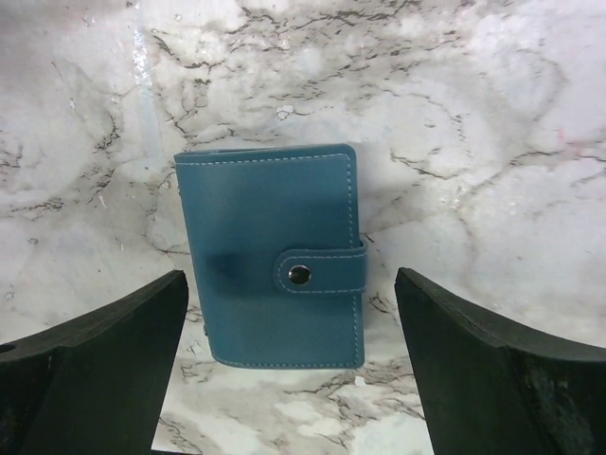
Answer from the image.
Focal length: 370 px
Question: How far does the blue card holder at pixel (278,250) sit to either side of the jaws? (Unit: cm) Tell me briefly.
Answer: That's 0.5 cm left.

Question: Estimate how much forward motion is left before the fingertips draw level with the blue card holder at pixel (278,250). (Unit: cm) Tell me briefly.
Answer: 1.2 cm.

